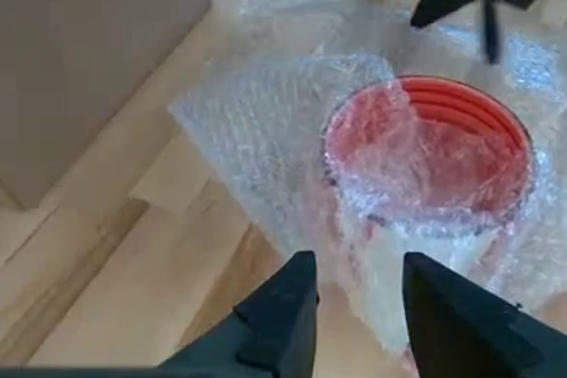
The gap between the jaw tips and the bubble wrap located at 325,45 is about 325 millimetres.
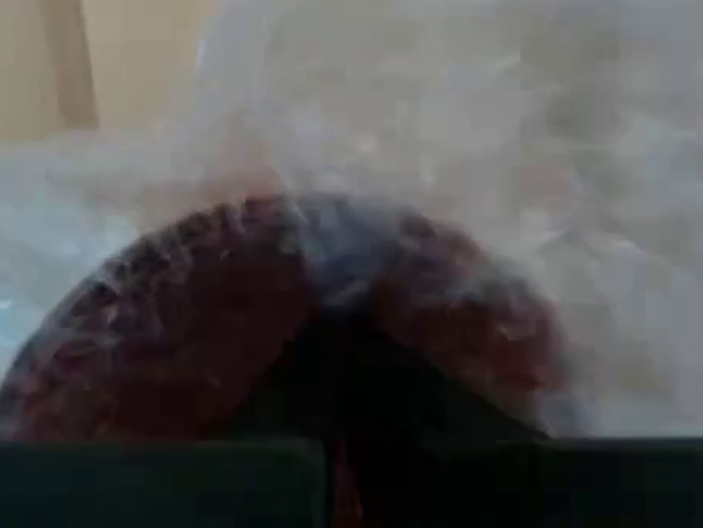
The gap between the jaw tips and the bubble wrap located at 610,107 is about 114 millimetres.
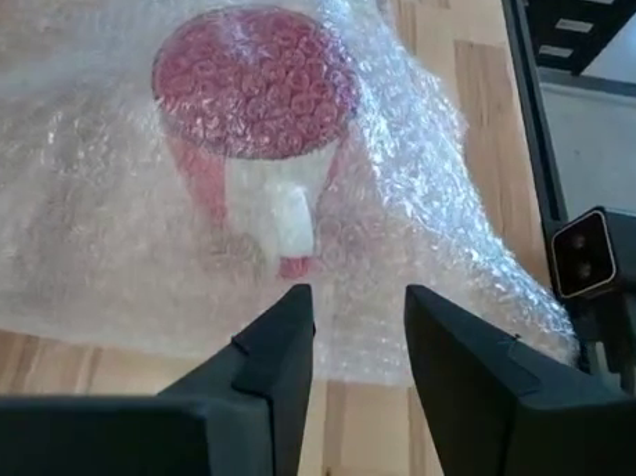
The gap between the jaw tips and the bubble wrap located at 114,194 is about 217 millimetres.
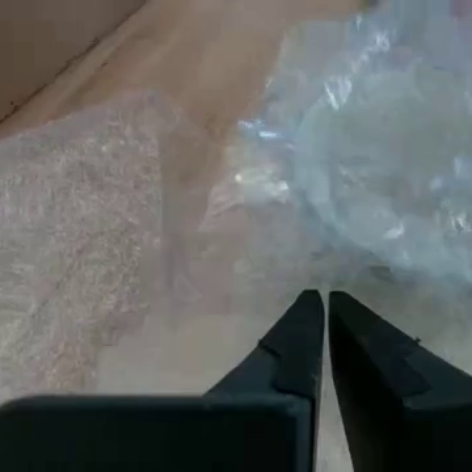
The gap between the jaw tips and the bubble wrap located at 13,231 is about 226 millimetres.
